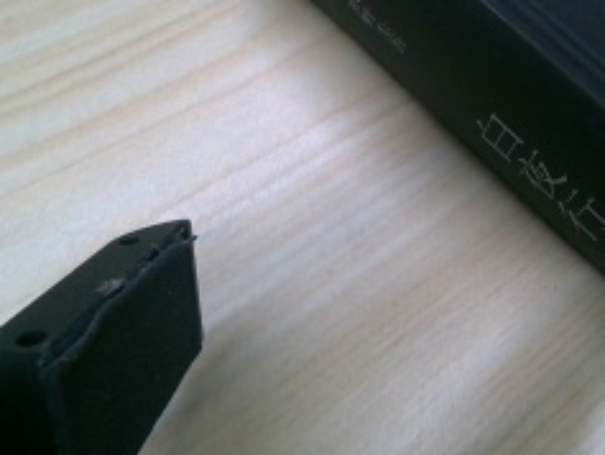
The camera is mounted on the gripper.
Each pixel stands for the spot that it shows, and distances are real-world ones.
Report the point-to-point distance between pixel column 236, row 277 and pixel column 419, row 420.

about 1.8 inches

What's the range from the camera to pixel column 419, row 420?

about 4.1 inches

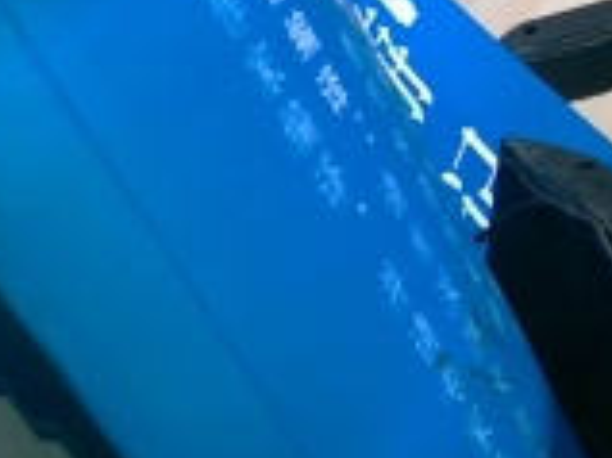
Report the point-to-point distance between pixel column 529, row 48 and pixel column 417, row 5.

about 1.3 inches

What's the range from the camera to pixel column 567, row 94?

about 7.8 inches

